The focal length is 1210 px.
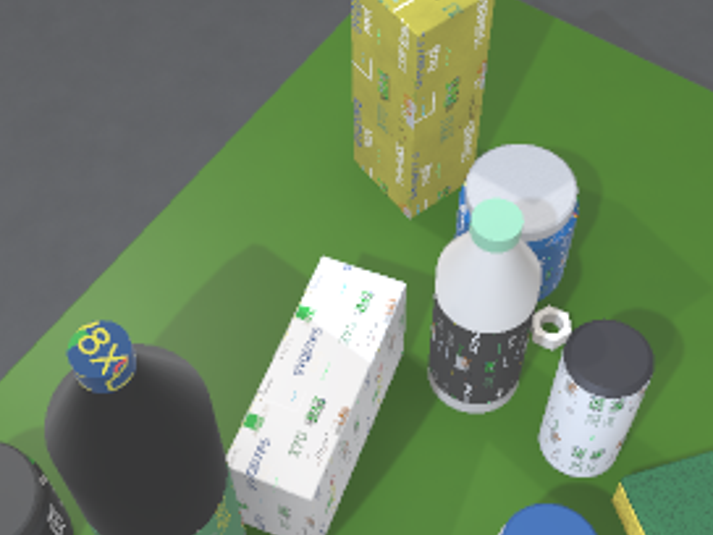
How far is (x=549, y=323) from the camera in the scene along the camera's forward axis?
2.984 feet

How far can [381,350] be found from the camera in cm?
80.3

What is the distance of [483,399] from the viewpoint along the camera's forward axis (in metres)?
0.854

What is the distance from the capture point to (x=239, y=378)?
2.912ft

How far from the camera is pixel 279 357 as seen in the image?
0.786 m

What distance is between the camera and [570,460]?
32.42 inches

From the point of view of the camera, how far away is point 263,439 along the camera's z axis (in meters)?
0.756

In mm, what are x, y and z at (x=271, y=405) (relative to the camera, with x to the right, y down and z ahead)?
(-54, 87, 768)

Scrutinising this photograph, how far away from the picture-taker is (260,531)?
32.58 inches

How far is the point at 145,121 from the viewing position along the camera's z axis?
85.44 inches
